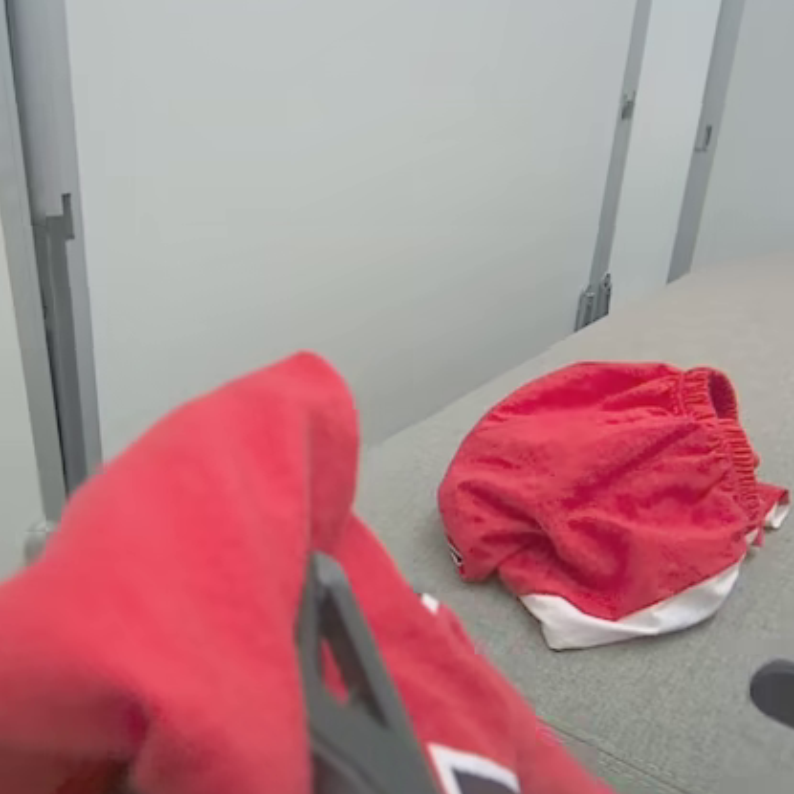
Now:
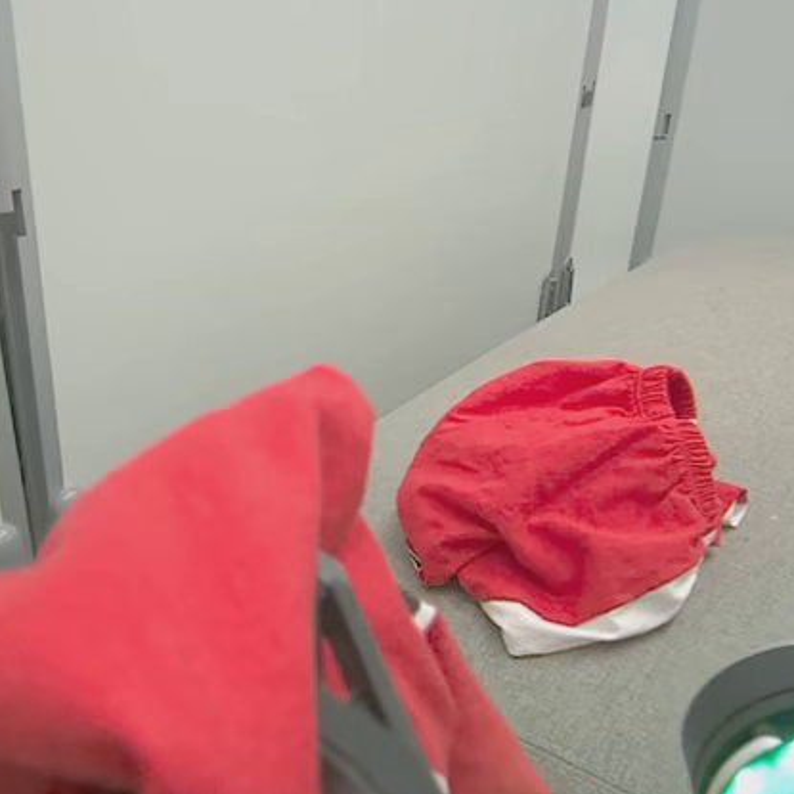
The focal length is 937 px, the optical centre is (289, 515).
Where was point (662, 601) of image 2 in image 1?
[704, 597]
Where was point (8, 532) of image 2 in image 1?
[47, 526]
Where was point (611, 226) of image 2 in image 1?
[649, 240]
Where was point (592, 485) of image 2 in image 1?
[633, 481]
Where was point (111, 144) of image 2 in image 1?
[158, 150]
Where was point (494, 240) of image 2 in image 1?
[531, 252]
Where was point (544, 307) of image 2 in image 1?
[581, 319]
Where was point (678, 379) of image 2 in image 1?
[720, 381]
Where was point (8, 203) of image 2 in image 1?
[58, 207]
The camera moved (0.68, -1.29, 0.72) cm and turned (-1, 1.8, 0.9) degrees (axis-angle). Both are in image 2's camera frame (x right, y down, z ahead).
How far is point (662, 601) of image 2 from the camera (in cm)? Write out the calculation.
Same point in image 1: (704, 597)
Lens distortion: small
Without the rotation = (704, 597) rotated by (1, -1.8, -0.9) degrees = (670, 573)
Disparity in y = 573 − 601 = -28 px
Pixels from centre = 573 − 515 = 58 px
Depth = (focal length × move down − pixels from centre × move ahead) ÷ disparity = (937 × (-1.29) − 58 × 0.72) ÷ (-28) = (-1208.73 − 41.76) ÷ (-28) = -1250.49 ÷ (-28) = 44.7 cm
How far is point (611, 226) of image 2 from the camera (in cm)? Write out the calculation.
Same point in image 1: (649, 240)
Lens distortion: small
Without the rotation = (649, 240) rotated by (1, -1.8, -0.9) degrees = (613, 220)
Disparity in y = 220 − 226 = -6 px, too small to triangulate
Depth by eye ≈ 150.2 cm
